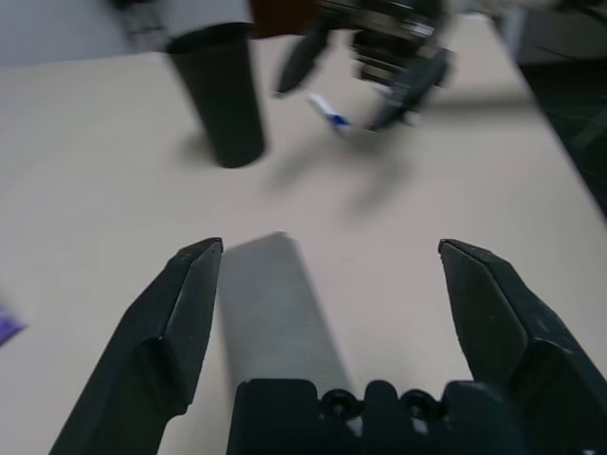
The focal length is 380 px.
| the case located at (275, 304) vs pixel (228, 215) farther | Pixel (228, 215). |
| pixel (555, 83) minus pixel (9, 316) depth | 1709 mm. |
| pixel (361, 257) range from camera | 263 mm. |
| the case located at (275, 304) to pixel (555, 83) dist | 2357 mm. |
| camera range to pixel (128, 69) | 697 mm. |
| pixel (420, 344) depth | 208 mm. |
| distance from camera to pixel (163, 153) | 429 mm. |
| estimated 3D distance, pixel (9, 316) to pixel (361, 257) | 249 mm. |
